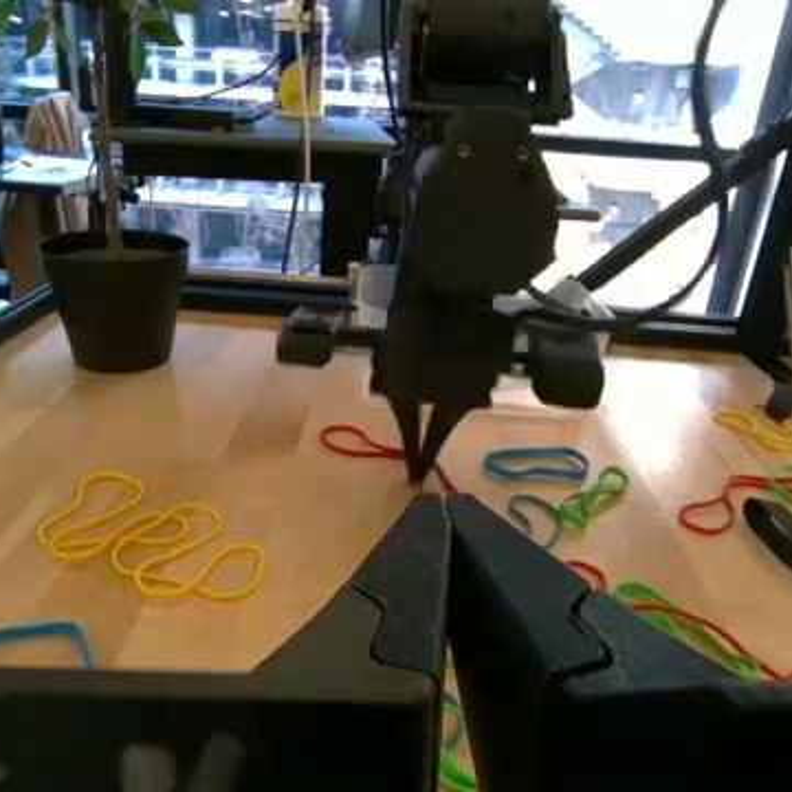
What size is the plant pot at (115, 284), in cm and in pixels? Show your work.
True span ~ 9.5 cm
Opposite edges: (56, 301), (179, 301)
Apparent span = 179 - 56 = 123 px
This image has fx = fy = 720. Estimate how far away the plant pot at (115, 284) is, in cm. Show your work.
Depth = focal length * true span / apparent span = 720 * 9.5 / 123 = 55.6 cm
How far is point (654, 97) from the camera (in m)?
3.039
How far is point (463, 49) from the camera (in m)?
0.337
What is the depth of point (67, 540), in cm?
37.9
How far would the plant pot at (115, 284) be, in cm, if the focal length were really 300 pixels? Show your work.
Depth = focal length * true span / apparent span = 300 * 9.5 / 123 = 23.2 cm
